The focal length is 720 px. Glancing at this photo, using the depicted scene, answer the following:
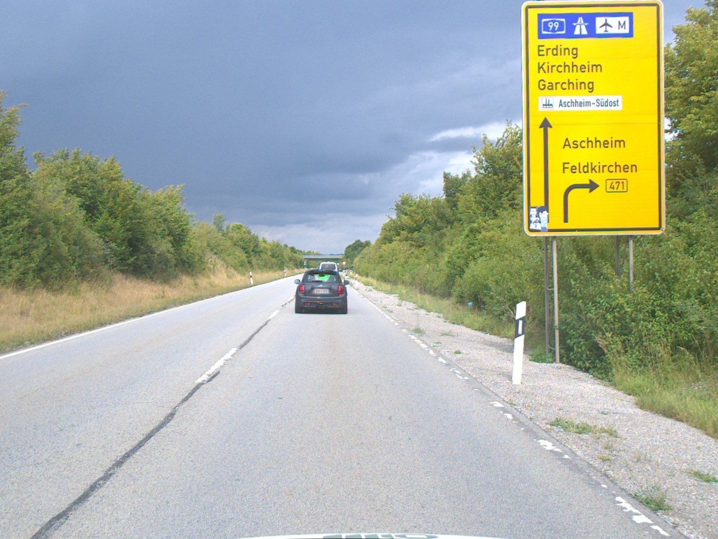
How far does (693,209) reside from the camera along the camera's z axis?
16.1 meters

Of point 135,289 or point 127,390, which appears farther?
point 135,289

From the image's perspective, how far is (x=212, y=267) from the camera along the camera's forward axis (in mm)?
64503

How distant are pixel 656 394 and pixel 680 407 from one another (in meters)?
0.49

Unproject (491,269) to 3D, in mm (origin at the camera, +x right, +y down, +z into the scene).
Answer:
(4528, 6, 24897)

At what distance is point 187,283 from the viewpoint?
45.1 m

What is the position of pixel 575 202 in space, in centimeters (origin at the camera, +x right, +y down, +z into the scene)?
(369, -108, 1246)

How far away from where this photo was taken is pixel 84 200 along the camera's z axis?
116 ft

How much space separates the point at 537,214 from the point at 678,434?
6.14 m

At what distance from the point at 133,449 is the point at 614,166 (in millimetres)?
9525

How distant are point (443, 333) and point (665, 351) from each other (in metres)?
7.44

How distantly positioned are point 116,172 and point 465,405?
31662mm

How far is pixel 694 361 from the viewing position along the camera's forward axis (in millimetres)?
11497

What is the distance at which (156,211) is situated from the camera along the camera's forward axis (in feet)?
143

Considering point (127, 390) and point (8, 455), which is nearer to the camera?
point (8, 455)

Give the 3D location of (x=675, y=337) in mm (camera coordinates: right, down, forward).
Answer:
(5058, 1041, 11705)

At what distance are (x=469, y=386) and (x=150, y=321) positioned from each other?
40.2ft

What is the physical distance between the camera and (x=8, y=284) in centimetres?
2290

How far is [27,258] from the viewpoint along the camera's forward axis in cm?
2408

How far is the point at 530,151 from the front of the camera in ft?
40.9

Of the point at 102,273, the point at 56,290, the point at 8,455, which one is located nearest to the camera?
the point at 8,455

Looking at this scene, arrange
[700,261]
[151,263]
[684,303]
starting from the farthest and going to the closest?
1. [151,263]
2. [700,261]
3. [684,303]

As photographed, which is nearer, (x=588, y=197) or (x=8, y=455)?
(x=8, y=455)
